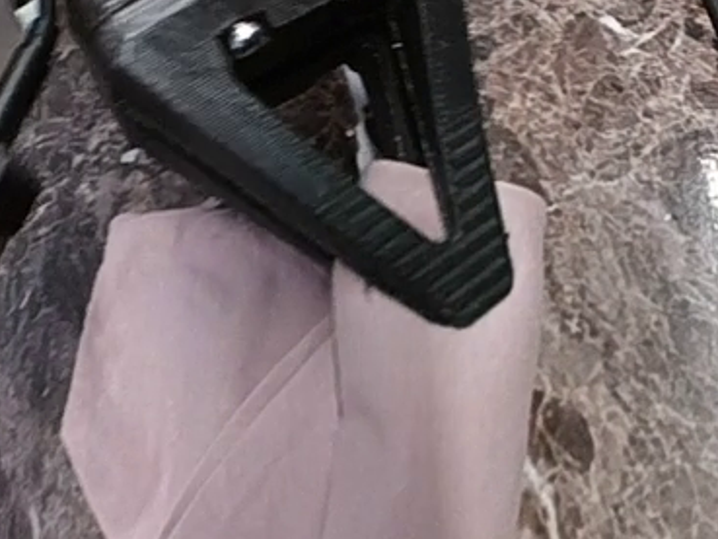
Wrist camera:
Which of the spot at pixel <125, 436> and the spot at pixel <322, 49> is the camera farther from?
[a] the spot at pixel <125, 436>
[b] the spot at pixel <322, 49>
[a]
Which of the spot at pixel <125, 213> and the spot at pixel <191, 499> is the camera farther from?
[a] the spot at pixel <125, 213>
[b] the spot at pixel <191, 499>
[a]
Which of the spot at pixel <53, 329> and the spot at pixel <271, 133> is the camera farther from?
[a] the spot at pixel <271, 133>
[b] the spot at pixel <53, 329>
[b]
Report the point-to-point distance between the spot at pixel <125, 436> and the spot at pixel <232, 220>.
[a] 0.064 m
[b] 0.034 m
[a]
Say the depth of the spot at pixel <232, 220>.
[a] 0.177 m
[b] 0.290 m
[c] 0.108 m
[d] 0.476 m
[a]
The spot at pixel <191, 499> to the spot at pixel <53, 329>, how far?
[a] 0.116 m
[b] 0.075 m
[b]
